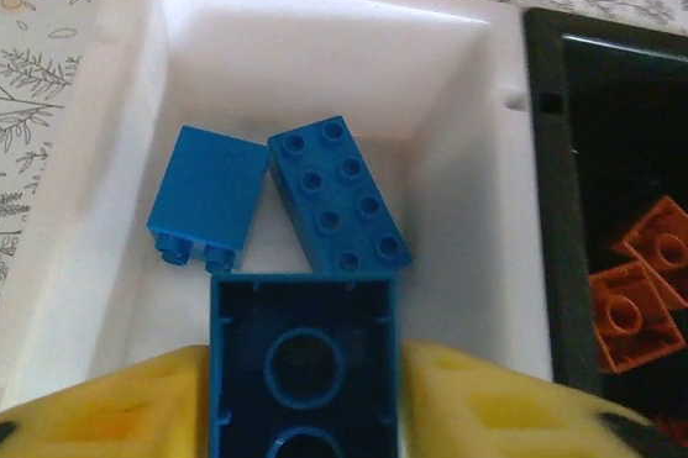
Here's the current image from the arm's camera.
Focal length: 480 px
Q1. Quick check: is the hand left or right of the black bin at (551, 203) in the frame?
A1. left

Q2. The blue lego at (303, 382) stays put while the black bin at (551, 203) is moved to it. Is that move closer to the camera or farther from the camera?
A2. closer

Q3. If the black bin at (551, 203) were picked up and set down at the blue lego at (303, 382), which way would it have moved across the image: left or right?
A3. left

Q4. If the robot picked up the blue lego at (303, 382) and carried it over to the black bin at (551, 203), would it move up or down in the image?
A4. up

